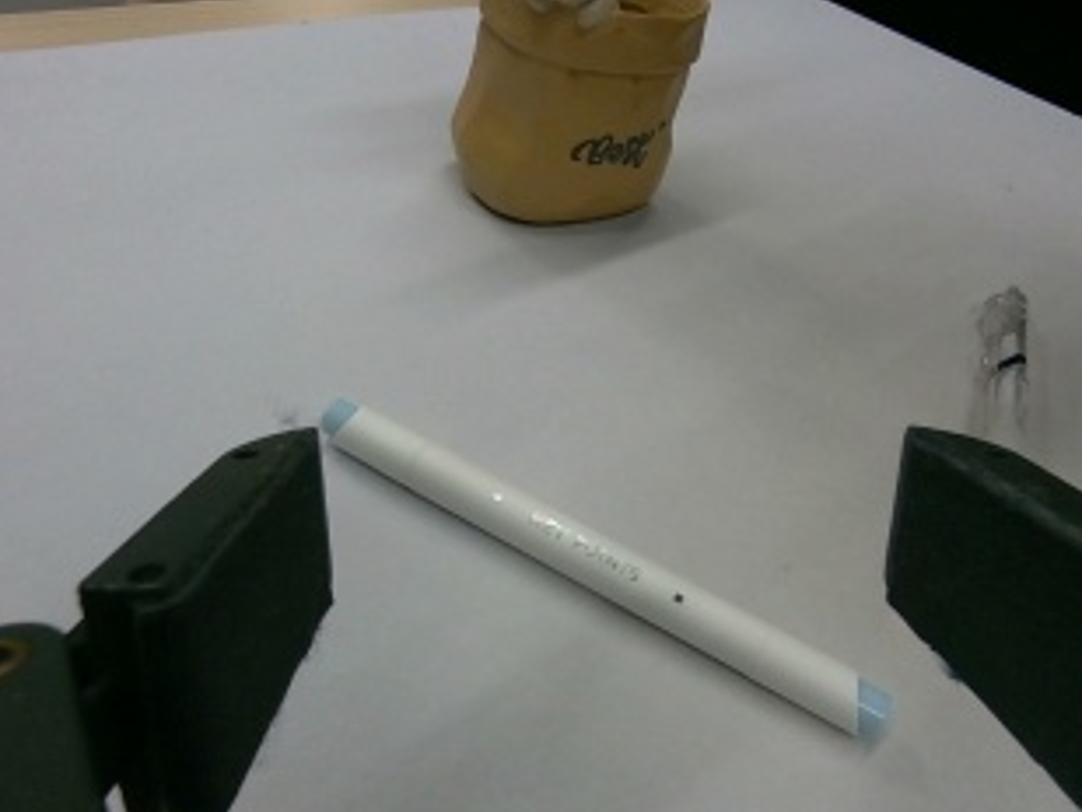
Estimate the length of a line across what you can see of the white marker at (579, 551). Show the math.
True span ≈ 14.6 cm
Edge pixels: (330, 413), (884, 720)
Span in the image = sqrt((884 - 330)^2 + (720 - 413)^2) = 633 px
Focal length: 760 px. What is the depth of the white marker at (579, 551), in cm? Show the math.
Distance = focal length * true span / span in the image = 760 * 14.6 / 633 = 17.5 cm
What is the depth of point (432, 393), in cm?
21.6
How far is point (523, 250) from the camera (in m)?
0.275
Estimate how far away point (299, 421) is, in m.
0.201
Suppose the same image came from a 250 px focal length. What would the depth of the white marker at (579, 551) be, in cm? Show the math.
Distance = focal length * true span / span in the image = 250 * 14.6 / 633 = 5.8 cm
